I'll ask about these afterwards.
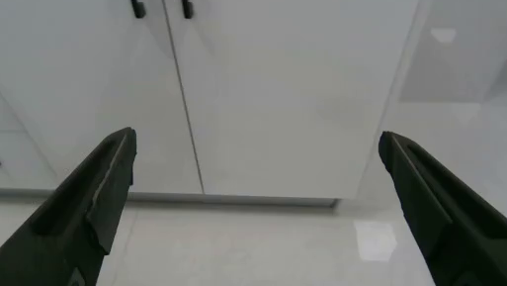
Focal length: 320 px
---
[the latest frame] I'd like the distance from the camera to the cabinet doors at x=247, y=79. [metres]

0.580 metres.

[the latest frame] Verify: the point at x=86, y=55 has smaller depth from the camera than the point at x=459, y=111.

Yes.

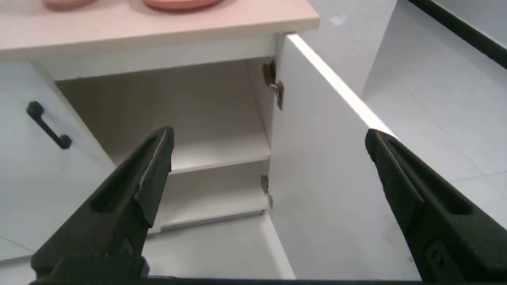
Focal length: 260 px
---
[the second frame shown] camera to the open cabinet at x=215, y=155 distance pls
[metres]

0.650 metres.

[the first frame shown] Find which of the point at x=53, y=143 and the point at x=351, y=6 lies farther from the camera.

The point at x=53, y=143.

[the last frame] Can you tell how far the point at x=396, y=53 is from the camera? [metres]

1.590 metres.

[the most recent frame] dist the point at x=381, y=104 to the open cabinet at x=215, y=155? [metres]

1.049 metres.

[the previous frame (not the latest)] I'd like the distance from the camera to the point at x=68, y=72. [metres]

0.570 metres.

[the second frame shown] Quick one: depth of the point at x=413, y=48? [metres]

1.620 metres.

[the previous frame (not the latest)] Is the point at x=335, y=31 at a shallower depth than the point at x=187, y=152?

Yes.

